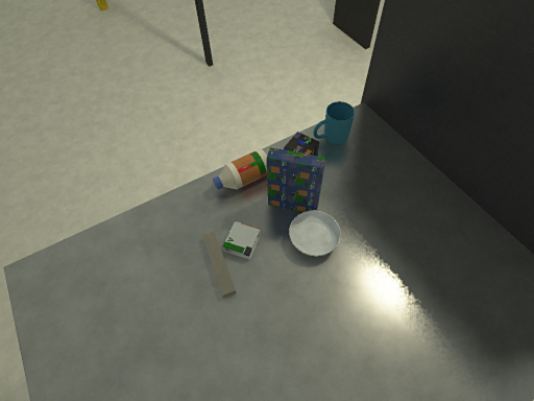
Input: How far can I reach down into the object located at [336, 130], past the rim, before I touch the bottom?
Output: About 8 cm.
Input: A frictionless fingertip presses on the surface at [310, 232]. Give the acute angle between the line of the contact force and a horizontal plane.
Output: About 90°.
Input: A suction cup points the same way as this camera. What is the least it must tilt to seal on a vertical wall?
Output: About 55°.
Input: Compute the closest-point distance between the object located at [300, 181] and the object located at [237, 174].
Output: About 4 cm.
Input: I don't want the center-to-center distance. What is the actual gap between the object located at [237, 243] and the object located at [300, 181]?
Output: About 8 cm.
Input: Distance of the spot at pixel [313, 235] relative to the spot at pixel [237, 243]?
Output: About 17 cm.
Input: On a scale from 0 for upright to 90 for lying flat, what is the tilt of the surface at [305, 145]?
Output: About 90°.
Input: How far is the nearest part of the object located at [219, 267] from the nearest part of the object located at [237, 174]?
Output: About 11 cm.
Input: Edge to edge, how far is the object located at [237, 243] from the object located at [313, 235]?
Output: About 6 cm.
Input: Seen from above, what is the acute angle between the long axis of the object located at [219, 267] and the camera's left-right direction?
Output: About 68°.
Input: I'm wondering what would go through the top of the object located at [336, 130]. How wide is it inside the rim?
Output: About 7 cm.
